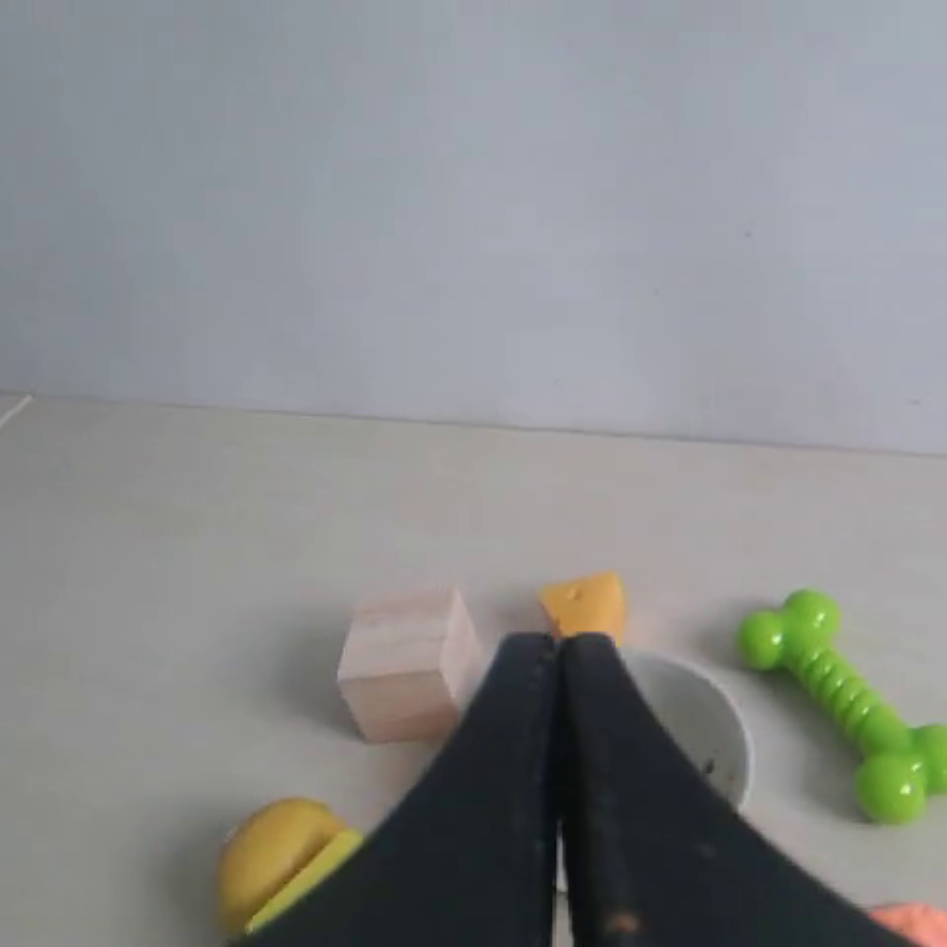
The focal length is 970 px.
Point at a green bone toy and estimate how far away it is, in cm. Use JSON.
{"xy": [910, 764], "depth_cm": 46.1}
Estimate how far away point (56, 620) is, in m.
0.729
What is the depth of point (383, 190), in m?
0.670
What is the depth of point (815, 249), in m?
0.575
